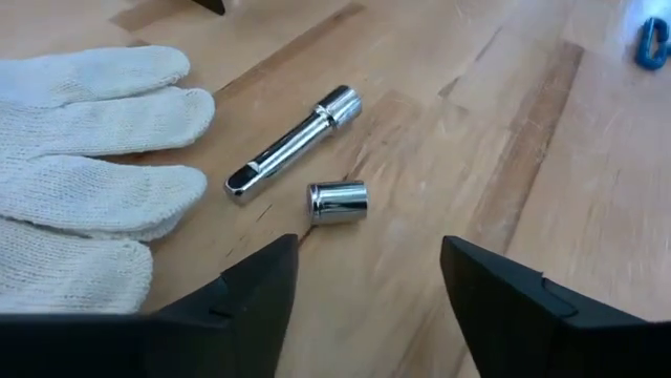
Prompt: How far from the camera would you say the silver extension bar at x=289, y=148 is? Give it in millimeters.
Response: ~139 millimeters

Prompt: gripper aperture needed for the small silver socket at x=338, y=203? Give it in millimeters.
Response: ~15 millimeters

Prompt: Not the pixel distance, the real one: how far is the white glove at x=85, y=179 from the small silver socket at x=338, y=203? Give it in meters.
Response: ~0.089 meters

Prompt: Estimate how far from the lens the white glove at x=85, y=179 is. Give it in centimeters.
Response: ~11.7 centimeters

